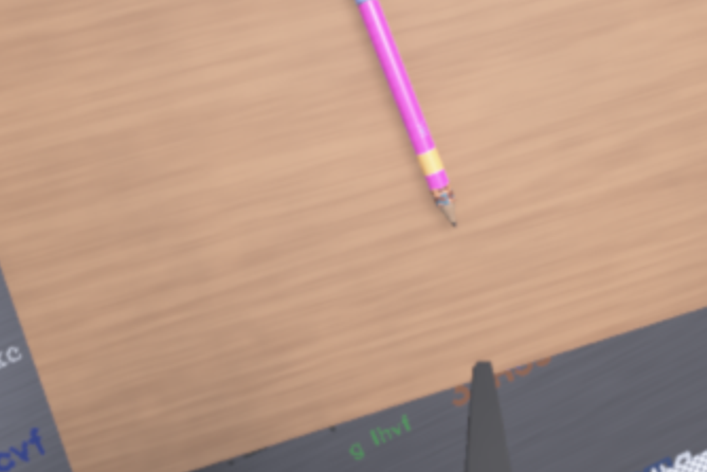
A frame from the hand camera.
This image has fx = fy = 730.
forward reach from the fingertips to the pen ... 21 cm
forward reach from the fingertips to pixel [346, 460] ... 14 cm
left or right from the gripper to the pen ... left
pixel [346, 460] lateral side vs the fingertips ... left
